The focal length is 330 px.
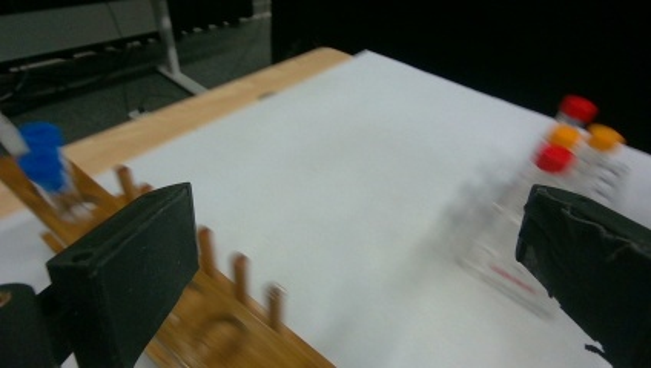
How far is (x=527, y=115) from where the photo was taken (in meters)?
0.520

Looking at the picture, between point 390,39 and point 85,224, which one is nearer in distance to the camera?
point 85,224

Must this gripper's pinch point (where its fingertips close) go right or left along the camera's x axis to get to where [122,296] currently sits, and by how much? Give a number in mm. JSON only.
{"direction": "left", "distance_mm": 46}

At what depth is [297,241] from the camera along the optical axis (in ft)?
0.976

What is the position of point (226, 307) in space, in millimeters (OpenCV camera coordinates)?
(-47, 58, 158)

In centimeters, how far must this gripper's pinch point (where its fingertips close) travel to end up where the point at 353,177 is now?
25.9

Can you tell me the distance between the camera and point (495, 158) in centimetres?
42.5

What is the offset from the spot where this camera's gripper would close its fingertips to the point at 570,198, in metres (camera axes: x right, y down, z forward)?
(0.045, -0.004, -0.039)

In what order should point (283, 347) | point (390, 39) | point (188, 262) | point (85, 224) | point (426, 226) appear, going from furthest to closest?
point (390, 39) > point (426, 226) > point (85, 224) > point (283, 347) > point (188, 262)

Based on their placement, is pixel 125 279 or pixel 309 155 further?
pixel 309 155

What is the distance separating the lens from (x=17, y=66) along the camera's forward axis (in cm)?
159.4

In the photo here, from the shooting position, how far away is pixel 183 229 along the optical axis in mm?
80

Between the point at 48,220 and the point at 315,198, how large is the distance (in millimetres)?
213

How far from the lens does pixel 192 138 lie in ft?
1.283

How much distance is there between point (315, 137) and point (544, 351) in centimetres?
30.8

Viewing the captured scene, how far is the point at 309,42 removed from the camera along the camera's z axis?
58.31 inches

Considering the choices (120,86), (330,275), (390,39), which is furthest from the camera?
(120,86)

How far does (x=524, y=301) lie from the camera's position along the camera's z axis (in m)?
0.270

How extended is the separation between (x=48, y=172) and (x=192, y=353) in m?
0.118

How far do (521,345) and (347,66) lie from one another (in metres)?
0.486

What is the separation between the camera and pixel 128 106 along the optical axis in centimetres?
151.2

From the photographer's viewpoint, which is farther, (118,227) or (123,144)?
(123,144)

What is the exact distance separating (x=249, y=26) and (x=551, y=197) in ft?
8.885

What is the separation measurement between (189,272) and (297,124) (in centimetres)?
36.7

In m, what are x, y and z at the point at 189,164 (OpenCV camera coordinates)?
(-0.145, -0.021, 0.356)

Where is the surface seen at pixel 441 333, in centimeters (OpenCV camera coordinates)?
(8.6, 11.1, 24.8)

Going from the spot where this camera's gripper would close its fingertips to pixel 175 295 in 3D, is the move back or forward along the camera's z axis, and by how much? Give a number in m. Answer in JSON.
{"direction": "back", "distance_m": 0.036}
